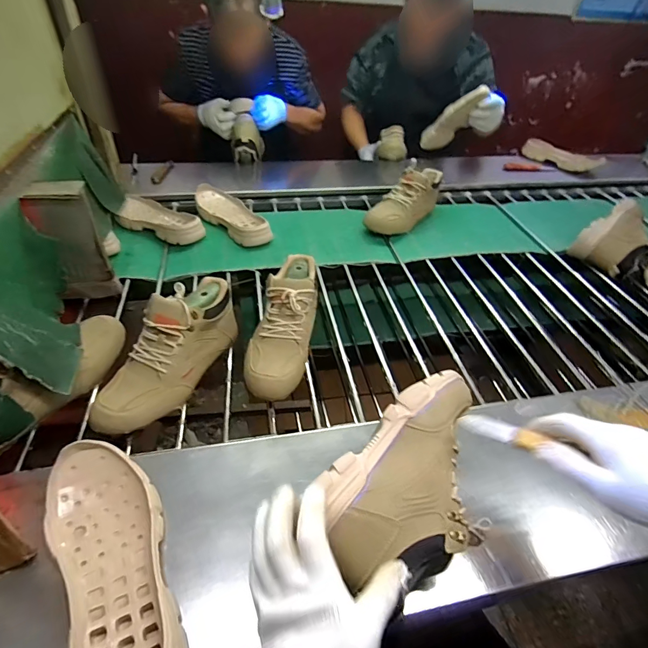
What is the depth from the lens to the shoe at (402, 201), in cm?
107.1
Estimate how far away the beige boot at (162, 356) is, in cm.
63.2
